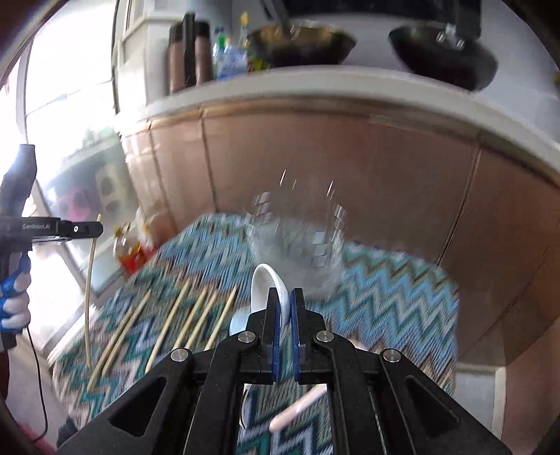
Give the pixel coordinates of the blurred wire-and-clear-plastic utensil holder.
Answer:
(298, 245)

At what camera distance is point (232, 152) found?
1.493ft

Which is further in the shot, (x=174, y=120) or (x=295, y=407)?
(x=174, y=120)

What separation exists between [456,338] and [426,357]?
0.076 metres

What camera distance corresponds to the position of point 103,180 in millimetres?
1548

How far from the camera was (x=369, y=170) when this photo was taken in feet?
1.144

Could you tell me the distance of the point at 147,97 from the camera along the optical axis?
0.460 m

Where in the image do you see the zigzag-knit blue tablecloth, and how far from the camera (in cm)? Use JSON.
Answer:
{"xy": [392, 294], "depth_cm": 32.2}

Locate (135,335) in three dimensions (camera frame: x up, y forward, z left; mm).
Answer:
(-167, 276, 256)

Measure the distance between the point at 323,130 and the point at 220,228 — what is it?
329 millimetres

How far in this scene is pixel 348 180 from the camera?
0.378 meters

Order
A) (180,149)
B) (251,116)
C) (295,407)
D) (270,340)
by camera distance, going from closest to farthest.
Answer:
(270,340)
(295,407)
(251,116)
(180,149)

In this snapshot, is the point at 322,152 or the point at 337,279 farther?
the point at 322,152

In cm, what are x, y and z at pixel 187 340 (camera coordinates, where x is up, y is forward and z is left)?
(-15.6, 28.1, 15.0)

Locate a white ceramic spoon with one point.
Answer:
(264, 289)

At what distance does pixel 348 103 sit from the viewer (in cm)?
29.3

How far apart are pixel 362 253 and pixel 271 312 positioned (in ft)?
1.172

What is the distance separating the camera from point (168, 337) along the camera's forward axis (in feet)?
0.924

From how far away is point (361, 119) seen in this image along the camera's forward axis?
302mm

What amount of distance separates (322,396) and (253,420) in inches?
3.59
